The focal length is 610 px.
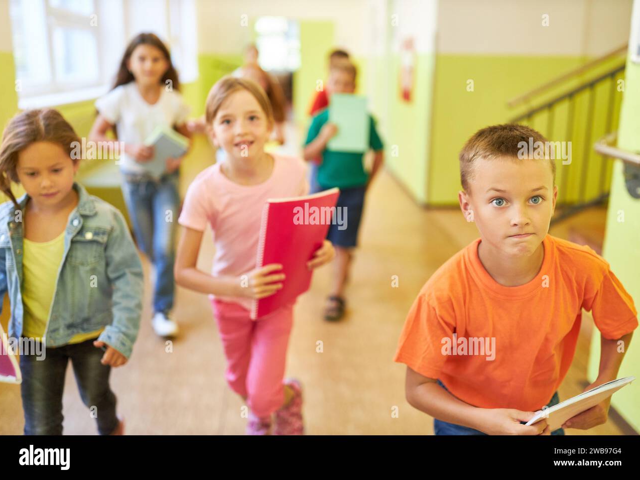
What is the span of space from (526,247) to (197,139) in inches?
81.9

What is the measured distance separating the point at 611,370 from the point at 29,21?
8.73 feet

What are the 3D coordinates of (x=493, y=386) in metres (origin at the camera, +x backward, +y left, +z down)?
(-1.20, -0.34, 0.29)

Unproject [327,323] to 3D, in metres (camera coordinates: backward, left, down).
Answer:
(-2.96, -0.04, 0.41)

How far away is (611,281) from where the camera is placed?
1157mm

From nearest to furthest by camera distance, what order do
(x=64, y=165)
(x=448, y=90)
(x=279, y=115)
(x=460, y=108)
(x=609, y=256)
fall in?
(x=64, y=165)
(x=609, y=256)
(x=460, y=108)
(x=279, y=115)
(x=448, y=90)

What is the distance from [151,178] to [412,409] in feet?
4.66

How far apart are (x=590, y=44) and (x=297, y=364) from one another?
2.74 meters

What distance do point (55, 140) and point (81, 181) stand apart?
16cm

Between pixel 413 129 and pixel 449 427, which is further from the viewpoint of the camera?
pixel 413 129

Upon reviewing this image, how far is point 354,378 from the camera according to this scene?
2371 mm

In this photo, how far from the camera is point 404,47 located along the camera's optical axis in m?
6.42

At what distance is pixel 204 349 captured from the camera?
8.49 feet

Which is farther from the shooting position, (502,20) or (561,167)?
(502,20)

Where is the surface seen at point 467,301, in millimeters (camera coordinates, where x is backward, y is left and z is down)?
(-1128, -274, 113)

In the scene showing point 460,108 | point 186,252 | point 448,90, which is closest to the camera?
point 186,252

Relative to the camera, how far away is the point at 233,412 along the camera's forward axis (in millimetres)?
2086

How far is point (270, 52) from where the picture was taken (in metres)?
13.6

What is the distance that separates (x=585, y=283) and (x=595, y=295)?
0.12ft

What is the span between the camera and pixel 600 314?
1.18 metres

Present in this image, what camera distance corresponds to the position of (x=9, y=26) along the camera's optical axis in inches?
47.4

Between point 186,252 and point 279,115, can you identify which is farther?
point 279,115

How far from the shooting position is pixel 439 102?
3140 millimetres
